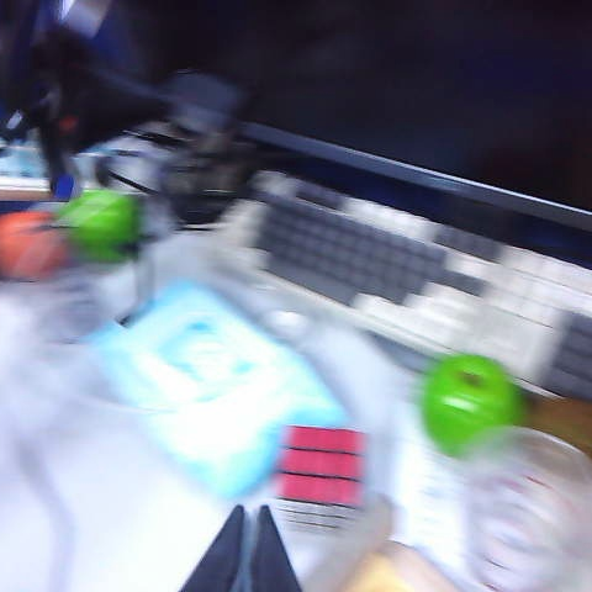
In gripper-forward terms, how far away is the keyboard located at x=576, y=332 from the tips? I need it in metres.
0.326
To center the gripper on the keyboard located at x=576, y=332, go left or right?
right
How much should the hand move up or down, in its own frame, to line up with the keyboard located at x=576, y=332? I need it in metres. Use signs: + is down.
0.190
